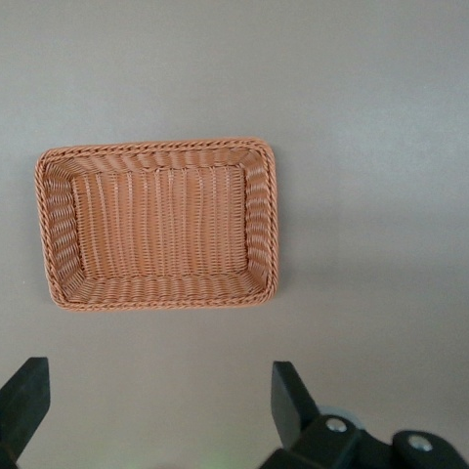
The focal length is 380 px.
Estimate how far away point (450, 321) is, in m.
0.625
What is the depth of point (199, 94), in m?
0.578
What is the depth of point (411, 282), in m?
0.616
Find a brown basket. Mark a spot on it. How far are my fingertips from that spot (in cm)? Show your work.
Where the fingertips would meet: at (161, 381), depth ~ 16.4 cm
Brown basket: at (152, 224), depth ~ 61.0 cm
Ahead = object depth - fingertip depth = 61.0 - 16.4 = 44.6 cm
Right of the fingertips ~ -4.1 cm
Down from the fingertips ~ -8.5 cm
Total distance = sqrt(ahead**2 + right**2 + down**2) = sqrt(44.6**2 + (-4.1)**2 + (-8.5)**2) = 45.6 cm
